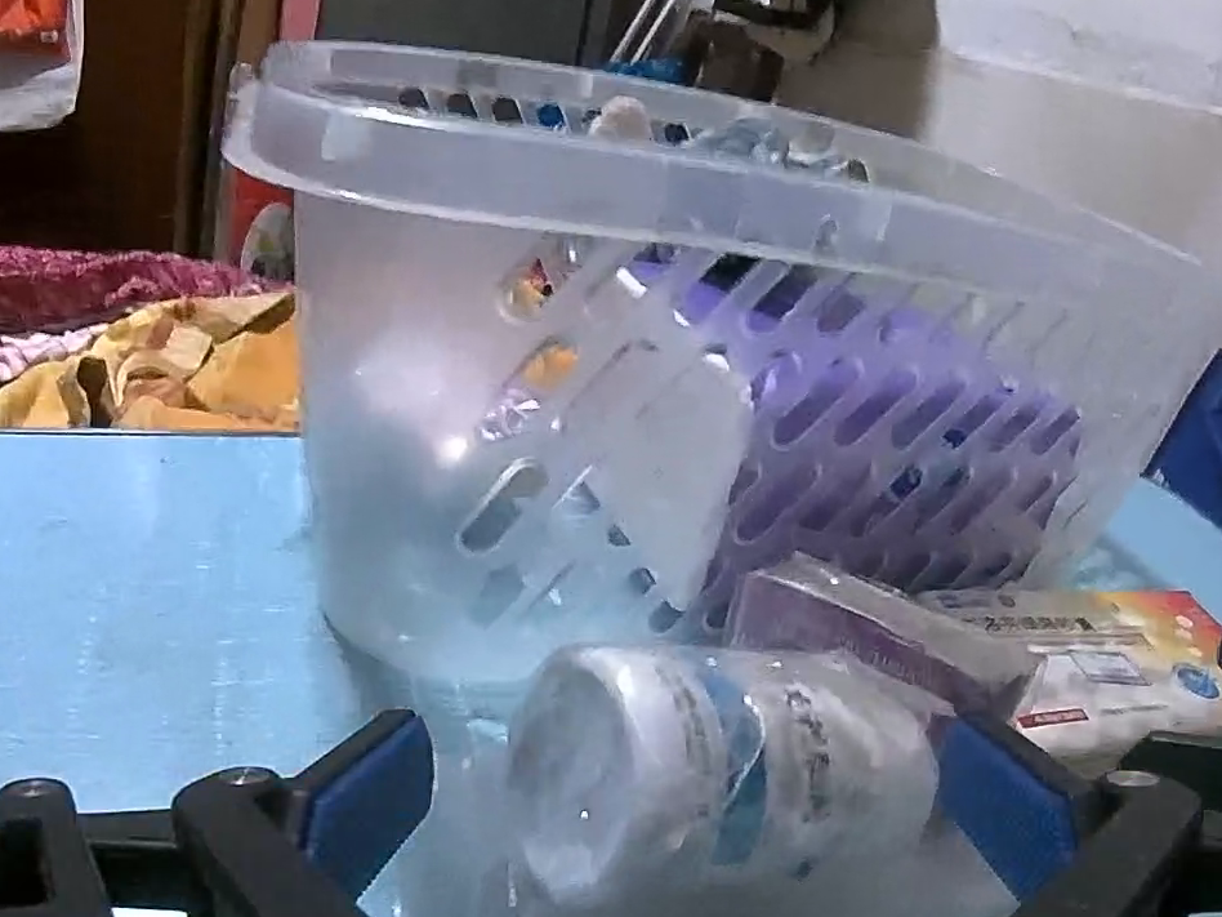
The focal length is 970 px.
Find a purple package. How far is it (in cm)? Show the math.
Location: (789, 606)
Edge pixels: (738, 592), (1037, 678)
Span in the image = √((1037 - 738)² + (678 - 592)²) = 311 px
Real span ≈ 7.1 cm
Depth = focal length · real span / span in the image = 970 · 7.1 / 311 = 22.1 cm
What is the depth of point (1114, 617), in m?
0.28
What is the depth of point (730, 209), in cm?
17.0
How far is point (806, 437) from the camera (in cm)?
22.2
